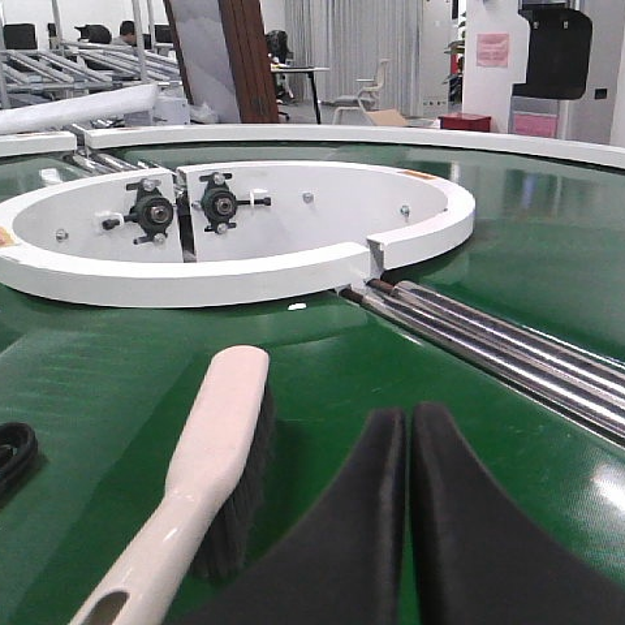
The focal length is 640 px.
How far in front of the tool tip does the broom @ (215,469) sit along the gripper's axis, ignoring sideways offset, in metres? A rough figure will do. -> 0.15
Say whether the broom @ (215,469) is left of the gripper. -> yep
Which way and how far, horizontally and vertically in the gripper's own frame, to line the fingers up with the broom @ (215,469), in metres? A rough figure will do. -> left 0.09; down 0.12
